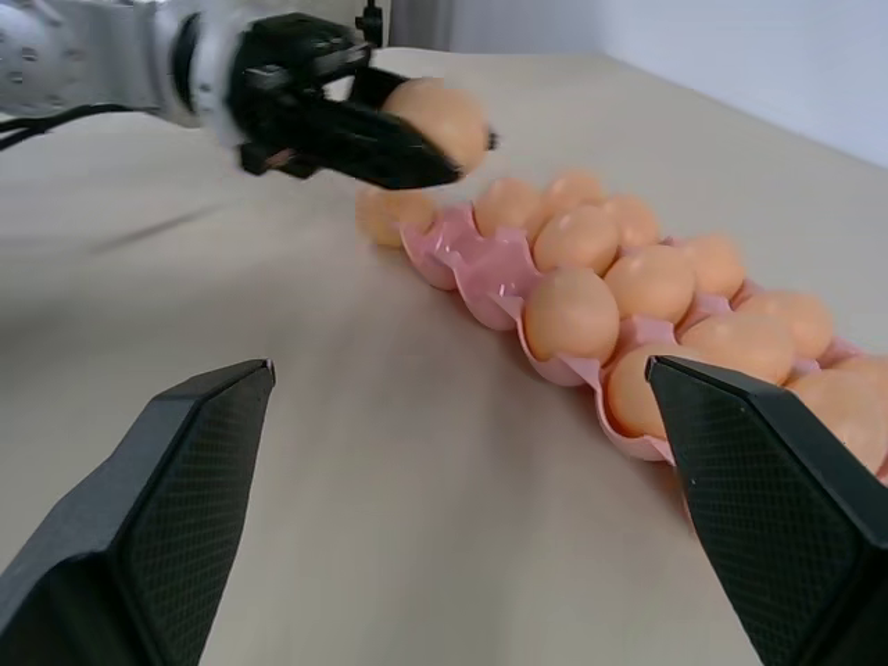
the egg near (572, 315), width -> 0.04 meters
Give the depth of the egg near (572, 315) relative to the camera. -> 0.23 meters
